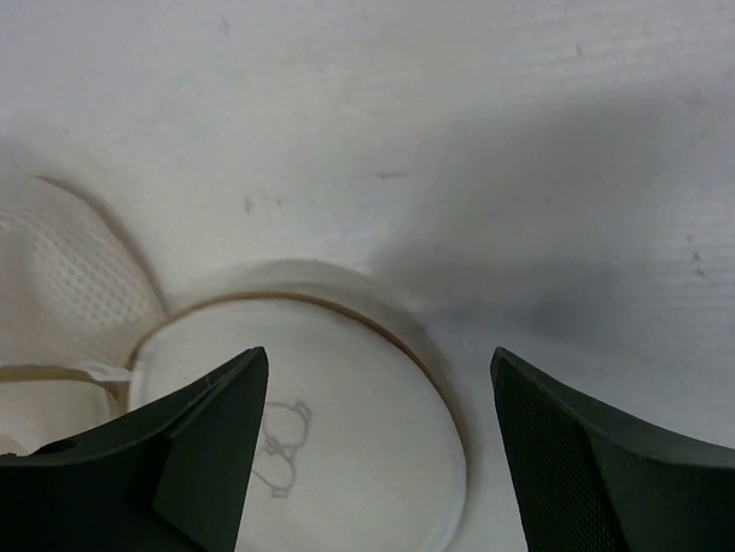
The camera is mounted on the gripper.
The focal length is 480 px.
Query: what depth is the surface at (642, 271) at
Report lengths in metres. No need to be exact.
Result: 0.14 m
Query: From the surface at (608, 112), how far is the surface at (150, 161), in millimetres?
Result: 181 mm
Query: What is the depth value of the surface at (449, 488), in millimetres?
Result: 197 mm
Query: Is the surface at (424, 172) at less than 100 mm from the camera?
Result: No
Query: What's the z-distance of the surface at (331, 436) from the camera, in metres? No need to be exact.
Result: 0.22 m
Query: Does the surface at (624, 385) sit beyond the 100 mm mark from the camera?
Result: Yes
